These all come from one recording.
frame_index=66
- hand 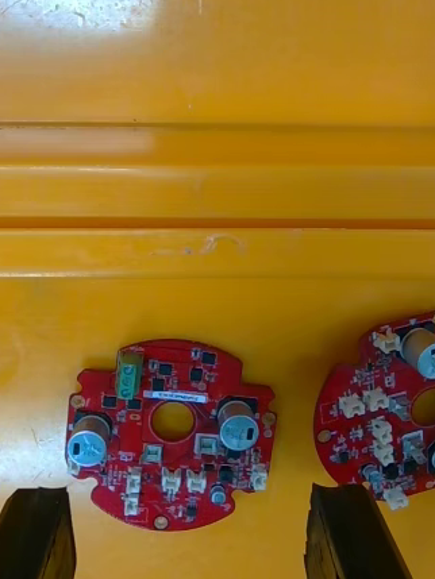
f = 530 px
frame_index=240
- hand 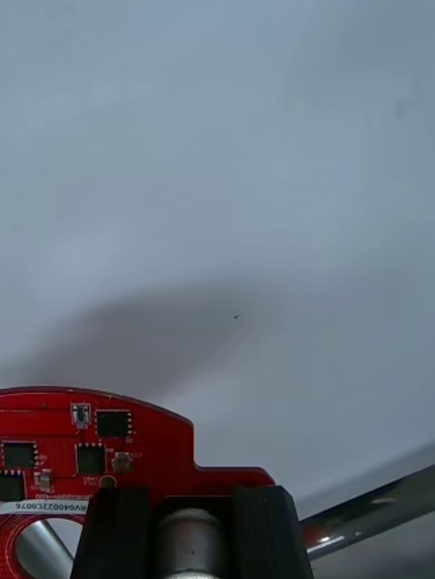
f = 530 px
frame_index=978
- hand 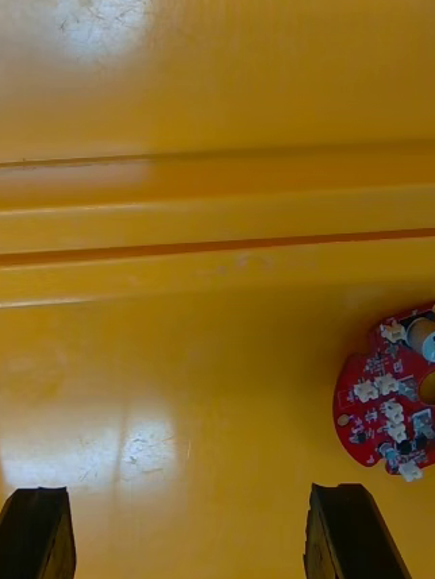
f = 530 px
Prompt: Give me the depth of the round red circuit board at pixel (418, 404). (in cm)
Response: 26.8

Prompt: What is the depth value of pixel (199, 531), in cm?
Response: 30.0

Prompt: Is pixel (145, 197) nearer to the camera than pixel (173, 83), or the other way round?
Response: pixel (145, 197)

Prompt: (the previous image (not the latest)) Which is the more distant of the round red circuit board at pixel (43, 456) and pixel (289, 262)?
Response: pixel (289, 262)

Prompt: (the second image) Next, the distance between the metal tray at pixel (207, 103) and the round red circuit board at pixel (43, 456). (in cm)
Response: 8.5

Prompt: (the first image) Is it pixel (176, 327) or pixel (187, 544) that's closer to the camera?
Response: pixel (176, 327)

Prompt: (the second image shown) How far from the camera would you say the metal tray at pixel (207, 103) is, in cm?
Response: 12.3

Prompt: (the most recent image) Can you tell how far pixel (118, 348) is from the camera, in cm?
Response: 25.4

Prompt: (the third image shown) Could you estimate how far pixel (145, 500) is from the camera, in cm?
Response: 28.9

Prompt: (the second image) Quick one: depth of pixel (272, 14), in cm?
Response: 11.6

